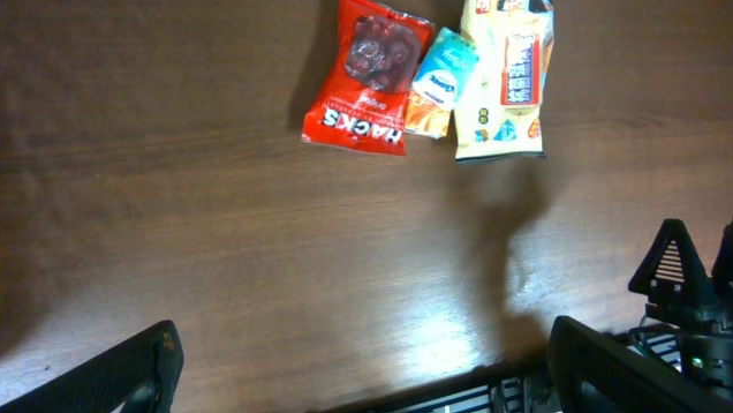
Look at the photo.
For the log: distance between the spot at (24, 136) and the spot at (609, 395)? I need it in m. Approximately 0.472 meters.
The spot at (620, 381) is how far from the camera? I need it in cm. That's 6.9 centimeters.
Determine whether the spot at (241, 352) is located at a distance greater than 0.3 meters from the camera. yep
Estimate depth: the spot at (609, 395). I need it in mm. Roughly 72 millimeters from the viewpoint.
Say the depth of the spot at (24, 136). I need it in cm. 34.9 centimeters, roughly.
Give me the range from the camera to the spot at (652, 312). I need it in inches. The spot at (652, 312) sits about 14.6 inches away.
